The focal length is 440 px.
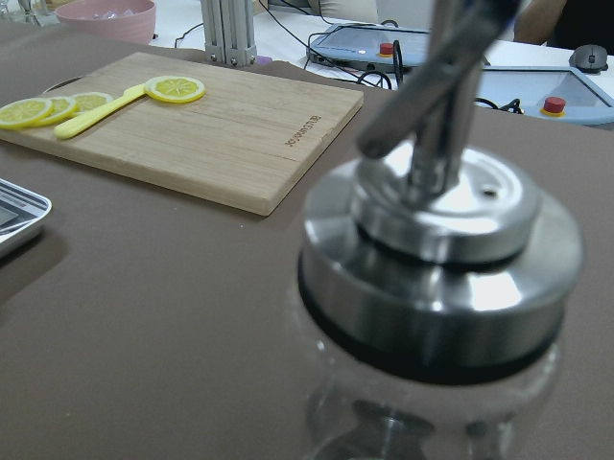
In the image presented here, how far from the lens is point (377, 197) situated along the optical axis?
152 millimetres

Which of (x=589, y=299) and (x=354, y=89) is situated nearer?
(x=589, y=299)

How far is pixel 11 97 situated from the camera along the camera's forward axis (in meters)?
0.525

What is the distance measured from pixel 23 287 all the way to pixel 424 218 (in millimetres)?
270

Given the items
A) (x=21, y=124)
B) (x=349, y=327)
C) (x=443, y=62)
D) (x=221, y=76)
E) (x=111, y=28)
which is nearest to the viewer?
(x=443, y=62)

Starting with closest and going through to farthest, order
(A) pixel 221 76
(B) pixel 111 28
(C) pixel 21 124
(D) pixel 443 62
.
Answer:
(D) pixel 443 62
(C) pixel 21 124
(A) pixel 221 76
(B) pixel 111 28

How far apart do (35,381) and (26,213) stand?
0.136 m

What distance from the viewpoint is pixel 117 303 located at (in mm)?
280

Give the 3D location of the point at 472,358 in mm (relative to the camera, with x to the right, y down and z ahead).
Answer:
(53, 42, 143)

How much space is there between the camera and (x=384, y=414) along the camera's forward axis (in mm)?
212

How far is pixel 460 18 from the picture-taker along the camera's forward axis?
0.385ft

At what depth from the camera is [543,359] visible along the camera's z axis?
25.1 centimetres

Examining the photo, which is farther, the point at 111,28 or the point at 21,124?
the point at 111,28

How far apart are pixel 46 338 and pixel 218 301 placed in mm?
100

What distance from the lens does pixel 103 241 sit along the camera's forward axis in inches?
12.81

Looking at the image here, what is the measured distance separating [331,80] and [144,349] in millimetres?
433

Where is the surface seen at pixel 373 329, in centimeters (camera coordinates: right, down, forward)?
(2.1, 3.2, 14.3)

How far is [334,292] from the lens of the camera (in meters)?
0.149

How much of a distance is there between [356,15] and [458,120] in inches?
52.64

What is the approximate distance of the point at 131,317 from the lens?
0.272 m

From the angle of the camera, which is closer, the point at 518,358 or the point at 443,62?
the point at 443,62

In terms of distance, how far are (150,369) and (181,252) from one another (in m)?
0.096

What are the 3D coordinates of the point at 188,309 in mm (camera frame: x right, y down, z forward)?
(-75, 50, 277)
